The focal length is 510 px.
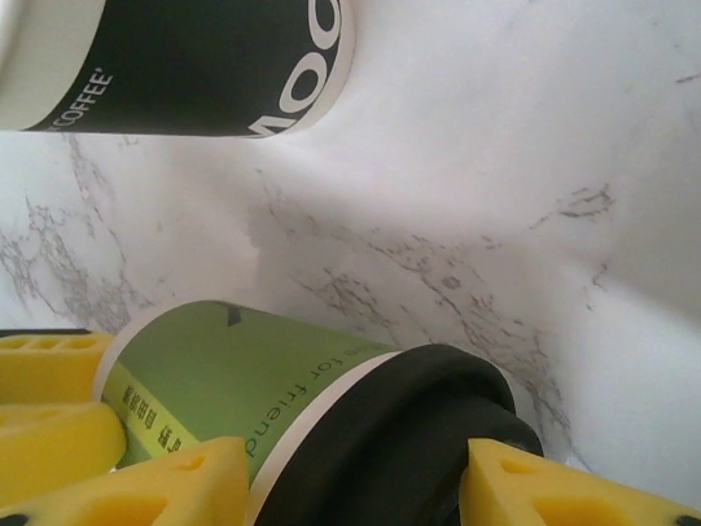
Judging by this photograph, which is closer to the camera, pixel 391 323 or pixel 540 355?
pixel 540 355

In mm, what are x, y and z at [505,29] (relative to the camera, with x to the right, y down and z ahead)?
(44, -66, 143)

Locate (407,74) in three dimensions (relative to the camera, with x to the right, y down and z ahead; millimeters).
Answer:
(18, -59, 160)

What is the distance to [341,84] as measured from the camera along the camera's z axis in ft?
0.56

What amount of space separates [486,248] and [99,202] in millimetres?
194

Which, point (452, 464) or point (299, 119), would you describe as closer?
point (452, 464)

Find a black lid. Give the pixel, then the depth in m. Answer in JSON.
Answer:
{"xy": [413, 472], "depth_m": 0.085}

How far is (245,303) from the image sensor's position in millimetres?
204

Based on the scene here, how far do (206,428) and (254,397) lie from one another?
0.52 inches

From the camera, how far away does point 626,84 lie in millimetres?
129

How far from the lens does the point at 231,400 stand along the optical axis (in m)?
0.11

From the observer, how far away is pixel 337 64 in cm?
16.0

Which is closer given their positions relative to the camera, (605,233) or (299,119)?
(605,233)

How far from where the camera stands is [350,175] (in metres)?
0.17

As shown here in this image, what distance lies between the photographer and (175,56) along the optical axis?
0.358 feet

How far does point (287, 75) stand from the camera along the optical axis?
14.3cm

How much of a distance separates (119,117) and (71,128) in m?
0.01

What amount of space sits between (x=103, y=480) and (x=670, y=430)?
0.432 feet
